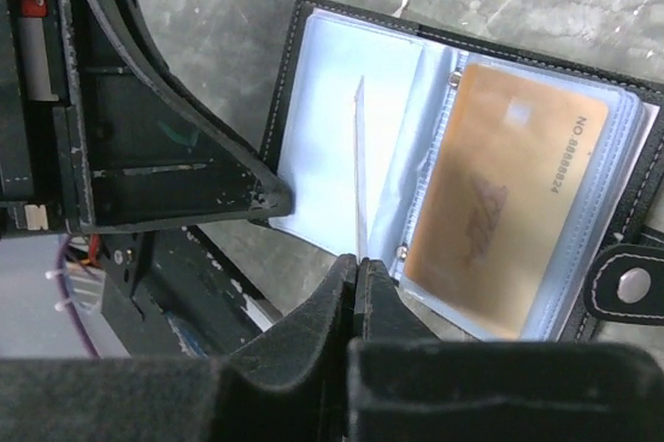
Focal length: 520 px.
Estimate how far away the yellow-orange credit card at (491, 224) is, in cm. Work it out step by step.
True span ≈ 8.5 cm
Edge pixels: (462, 313), (539, 82)
Apparent span = √((539 − 462)² + (313 − 82)²) = 243 px
Distance from the camera = focal length × true span / apparent span = 520 × 8.5 / 243 = 18.2 cm
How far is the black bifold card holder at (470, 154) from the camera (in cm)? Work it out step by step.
True span ≈ 10.0 cm
Edge pixels: (451, 321), (519, 49)
Apparent span = √((519 − 451)² + (321 − 49)²) = 280 px
Distance from the camera = focal length × true span / apparent span = 520 × 10.0 / 280 = 18.6 cm
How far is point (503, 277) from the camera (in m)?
0.18
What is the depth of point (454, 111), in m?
0.19
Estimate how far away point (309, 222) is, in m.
0.23
